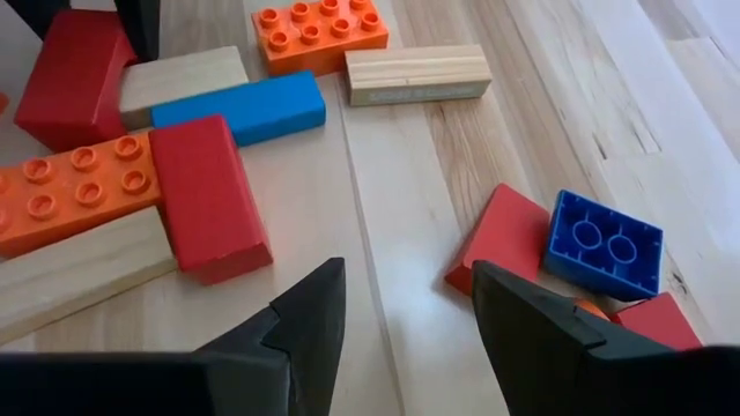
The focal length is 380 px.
[request] Which way would you flick the blue brick seen at (602, 242), left or right from the camera's view, to widen its gap to the red bar?
[reply] right
[request] Suppose the red bar and the blue brick seen at (602, 242) swapped positions. From the camera's view, which side of the red bar would the blue brick seen at (602, 242) sit on, left or right?
[reply] left
